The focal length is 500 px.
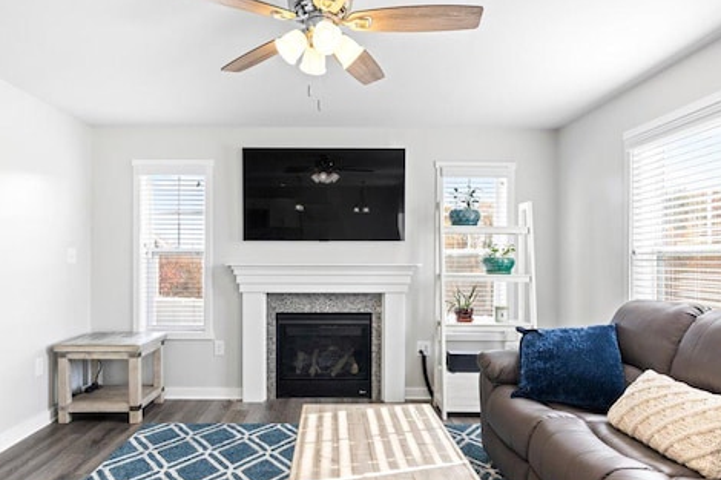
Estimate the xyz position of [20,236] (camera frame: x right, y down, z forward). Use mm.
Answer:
(-2412, -22, 3376)

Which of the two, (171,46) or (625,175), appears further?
(625,175)

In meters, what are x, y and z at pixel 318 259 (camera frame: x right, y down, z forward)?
(-0.39, 0.18, 4.52)

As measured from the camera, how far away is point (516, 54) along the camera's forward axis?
9.92 ft

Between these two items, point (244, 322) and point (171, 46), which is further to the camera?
point (244, 322)

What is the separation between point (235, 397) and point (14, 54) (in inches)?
123

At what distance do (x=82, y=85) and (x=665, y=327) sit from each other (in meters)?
3.82

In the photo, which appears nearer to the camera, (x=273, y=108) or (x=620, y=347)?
(x=620, y=347)

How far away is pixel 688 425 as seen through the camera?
205cm

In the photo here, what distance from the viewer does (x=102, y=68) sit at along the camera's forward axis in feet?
10.0

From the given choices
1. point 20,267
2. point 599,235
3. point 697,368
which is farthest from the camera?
point 599,235

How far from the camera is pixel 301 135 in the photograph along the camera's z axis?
15.0 ft

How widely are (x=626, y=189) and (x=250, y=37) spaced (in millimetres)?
2752

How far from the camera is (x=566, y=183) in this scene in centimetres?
461

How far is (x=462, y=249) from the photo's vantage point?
15.2 feet

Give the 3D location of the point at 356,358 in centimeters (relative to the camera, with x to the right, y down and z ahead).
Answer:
(-4, 108, 455)

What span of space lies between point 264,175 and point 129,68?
5.26ft

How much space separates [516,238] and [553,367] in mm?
2082

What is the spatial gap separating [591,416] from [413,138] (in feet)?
9.30

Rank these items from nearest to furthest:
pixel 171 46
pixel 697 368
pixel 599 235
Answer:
pixel 697 368 → pixel 171 46 → pixel 599 235

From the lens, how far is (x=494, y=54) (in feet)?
9.90

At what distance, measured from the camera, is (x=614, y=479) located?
1835mm

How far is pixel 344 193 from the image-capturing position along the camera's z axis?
4.54 m
